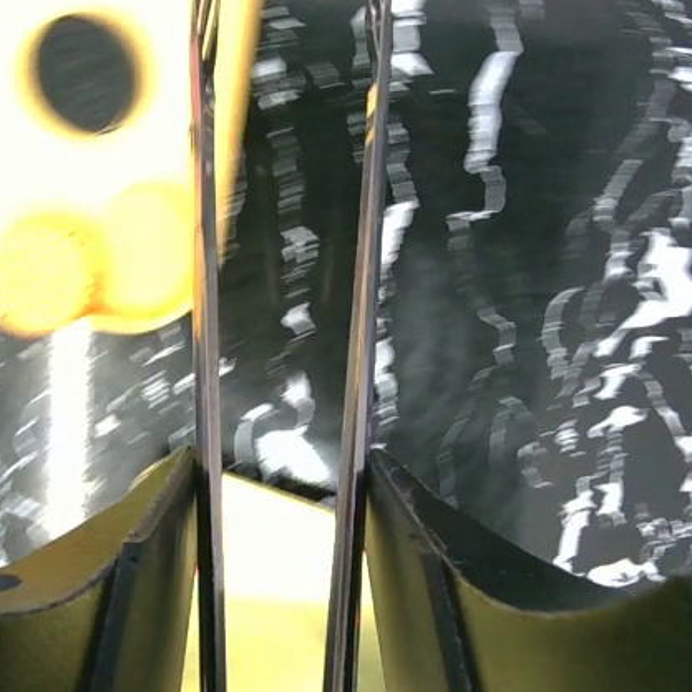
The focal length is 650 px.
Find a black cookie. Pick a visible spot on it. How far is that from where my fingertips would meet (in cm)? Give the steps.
Where the fingertips would meet: pixel (279, 462), depth ~ 14.9 cm
Black cookie: pixel (82, 72), depth ~ 26.9 cm
Forward = object depth - fingertip depth = 26.9 - 14.9 = 12.0 cm
Right of the fingertips ~ -8.4 cm
Down from the fingertips ~ -14.7 cm
Total distance = sqrt(forward**2 + right**2 + down**2) = sqrt(12.0**2 + (-8.4)**2 + (-14.7)**2) = 20.8 cm
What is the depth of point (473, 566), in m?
0.080
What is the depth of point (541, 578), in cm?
7.5
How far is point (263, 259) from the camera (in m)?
0.288
